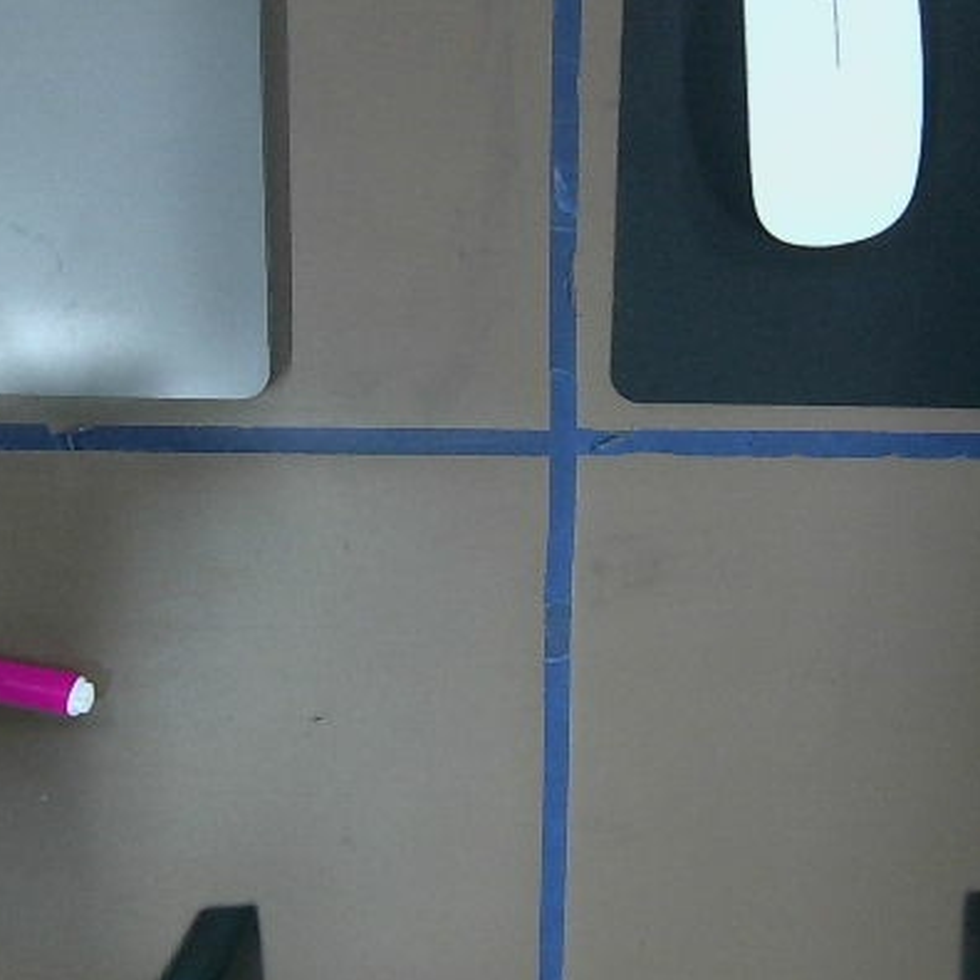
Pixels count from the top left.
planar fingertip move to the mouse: Right: 8.8cm and up: 19.8cm.
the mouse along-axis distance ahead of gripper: 23.8cm.
